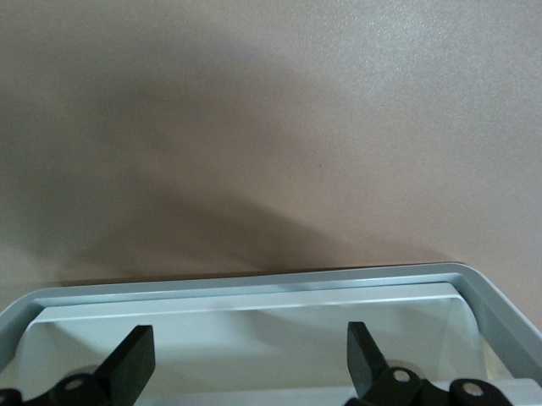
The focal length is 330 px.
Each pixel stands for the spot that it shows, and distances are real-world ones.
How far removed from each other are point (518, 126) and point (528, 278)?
0.101 meters

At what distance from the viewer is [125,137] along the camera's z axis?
0.171 m

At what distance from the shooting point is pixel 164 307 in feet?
0.621

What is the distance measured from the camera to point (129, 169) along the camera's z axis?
0.179 m

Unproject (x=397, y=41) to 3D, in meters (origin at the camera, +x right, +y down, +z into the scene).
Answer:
(0.056, -0.075, 0.148)

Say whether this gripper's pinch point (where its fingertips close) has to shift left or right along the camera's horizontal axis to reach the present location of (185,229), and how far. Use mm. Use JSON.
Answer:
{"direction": "left", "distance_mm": 42}

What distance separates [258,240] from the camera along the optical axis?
0.644ft

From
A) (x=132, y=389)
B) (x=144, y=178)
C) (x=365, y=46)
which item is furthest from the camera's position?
(x=144, y=178)

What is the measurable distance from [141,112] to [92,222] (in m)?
0.076

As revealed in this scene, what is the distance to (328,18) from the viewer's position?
14.5 centimetres

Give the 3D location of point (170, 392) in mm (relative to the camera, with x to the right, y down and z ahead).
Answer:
(-66, 118, 207)

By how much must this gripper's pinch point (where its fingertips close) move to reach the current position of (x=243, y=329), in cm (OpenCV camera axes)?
(-0.7, 0.8, 2.4)

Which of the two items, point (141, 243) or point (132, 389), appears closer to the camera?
point (132, 389)

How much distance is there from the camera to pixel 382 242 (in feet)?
0.639

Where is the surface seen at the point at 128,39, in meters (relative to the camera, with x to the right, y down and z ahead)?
(-0.067, -0.078, 0.151)

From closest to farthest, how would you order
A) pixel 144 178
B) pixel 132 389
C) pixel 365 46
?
pixel 132 389 < pixel 365 46 < pixel 144 178

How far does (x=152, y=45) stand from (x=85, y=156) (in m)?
0.071

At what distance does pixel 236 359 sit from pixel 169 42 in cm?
17.6

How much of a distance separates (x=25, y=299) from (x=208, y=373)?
122 millimetres

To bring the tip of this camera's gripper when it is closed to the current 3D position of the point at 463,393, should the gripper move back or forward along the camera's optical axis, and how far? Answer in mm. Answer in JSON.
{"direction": "back", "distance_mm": 71}

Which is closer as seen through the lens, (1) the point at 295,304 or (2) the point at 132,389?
(2) the point at 132,389

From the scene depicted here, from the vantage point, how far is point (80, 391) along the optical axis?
0.099 metres

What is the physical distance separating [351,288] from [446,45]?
0.132m

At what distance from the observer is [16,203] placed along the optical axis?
0.623 ft

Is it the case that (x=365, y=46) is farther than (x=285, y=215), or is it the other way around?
(x=285, y=215)

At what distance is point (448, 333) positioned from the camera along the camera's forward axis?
184 millimetres

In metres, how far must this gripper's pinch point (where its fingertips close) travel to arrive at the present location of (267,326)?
0.024
